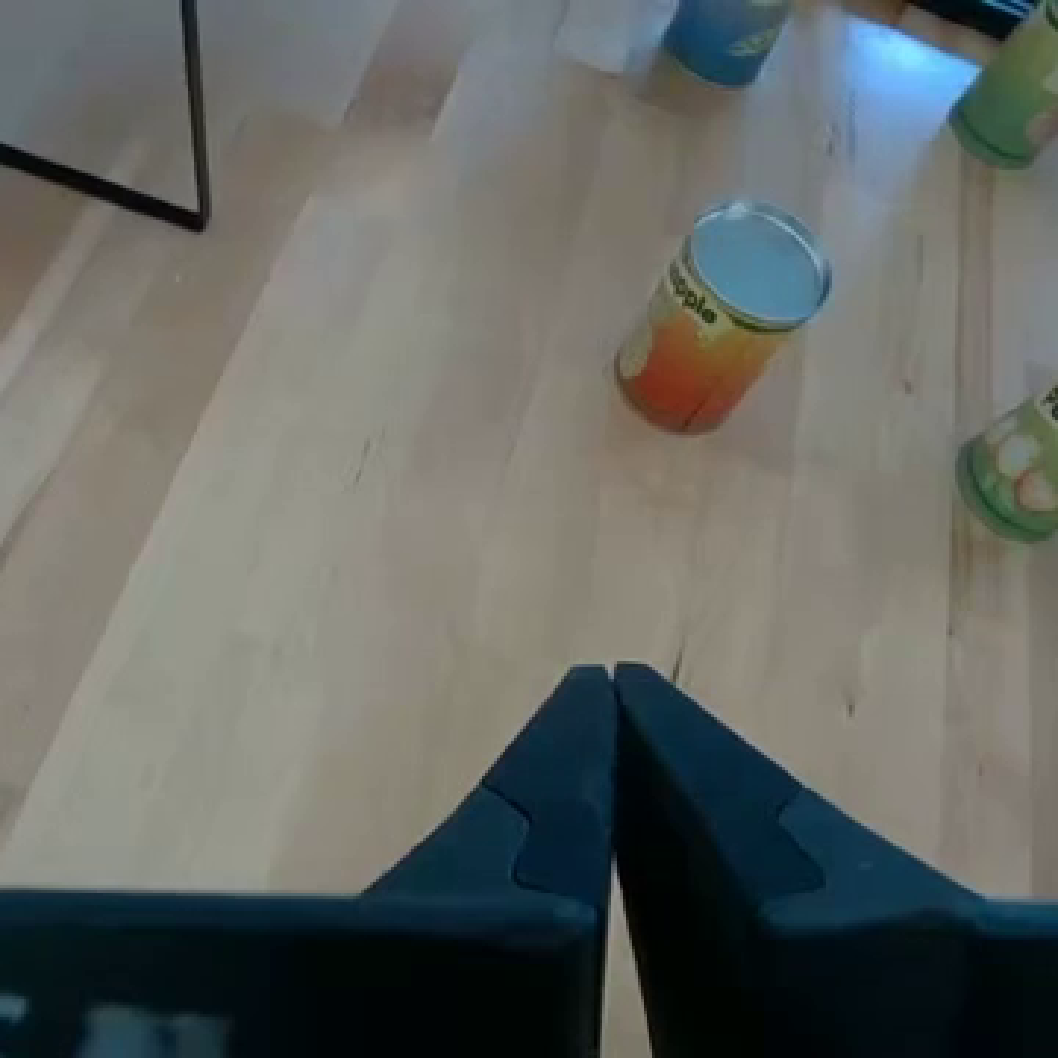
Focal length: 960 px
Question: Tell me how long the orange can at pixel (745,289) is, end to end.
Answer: 11.4 centimetres.

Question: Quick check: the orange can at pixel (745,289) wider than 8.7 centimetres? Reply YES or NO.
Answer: NO.

